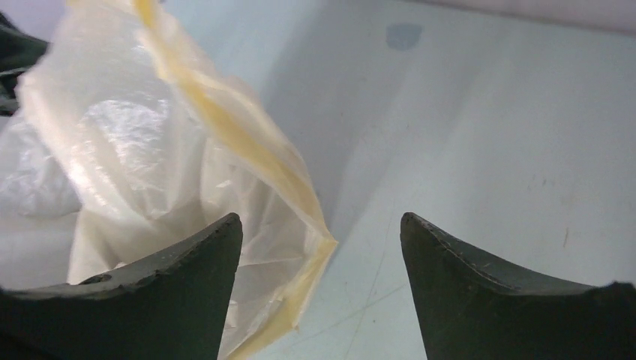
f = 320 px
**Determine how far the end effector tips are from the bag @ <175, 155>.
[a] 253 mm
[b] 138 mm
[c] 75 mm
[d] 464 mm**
[b] 138 mm

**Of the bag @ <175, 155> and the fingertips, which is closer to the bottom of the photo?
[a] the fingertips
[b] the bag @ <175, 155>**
[a] the fingertips

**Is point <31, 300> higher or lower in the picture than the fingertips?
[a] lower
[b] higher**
[a] lower

